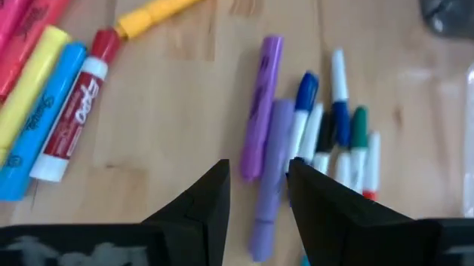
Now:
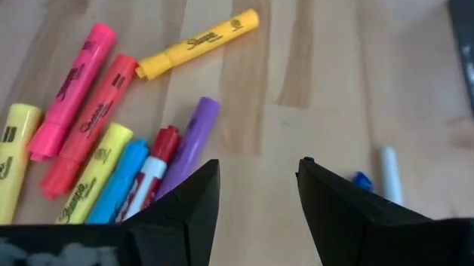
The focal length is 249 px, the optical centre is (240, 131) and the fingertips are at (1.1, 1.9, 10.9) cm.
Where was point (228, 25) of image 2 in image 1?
out of view
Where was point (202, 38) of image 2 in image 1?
out of view
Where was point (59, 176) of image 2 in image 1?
[3, 80]
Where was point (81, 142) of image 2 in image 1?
[20, 46]
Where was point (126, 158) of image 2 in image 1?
[65, 58]
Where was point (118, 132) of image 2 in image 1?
[55, 34]
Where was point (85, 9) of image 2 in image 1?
out of view
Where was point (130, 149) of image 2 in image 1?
[68, 50]
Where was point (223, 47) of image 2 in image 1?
out of view
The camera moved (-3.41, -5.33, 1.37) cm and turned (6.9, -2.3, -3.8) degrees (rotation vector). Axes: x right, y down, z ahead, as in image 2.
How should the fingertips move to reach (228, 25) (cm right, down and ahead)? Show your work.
Match in image 1: out of view, so can't triangulate
Estimated depth: about 22.4 cm
Right of the camera: about -1.1 cm
Down from the camera: about -9.7 cm
From the fingertips = (right, down, depth) - fingertips = (-1.1, -9.7, 22.4) - (1.1, 1.9, 10.9) = (-2.2, -11.6, 11.5) cm
Between the fingers? no
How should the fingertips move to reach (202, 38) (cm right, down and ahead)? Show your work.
Match in image 1: out of view, so can't triangulate
Estimated depth: about 21.7 cm
Right of the camera: about -3.3 cm
Down from the camera: about -8.3 cm
From the fingertips = (right, down, depth) - fingertips = (-3.3, -8.3, 21.7) - (1.1, 1.9, 10.9) = (-4.4, -10.2, 10.8) cm
Between the fingers? no
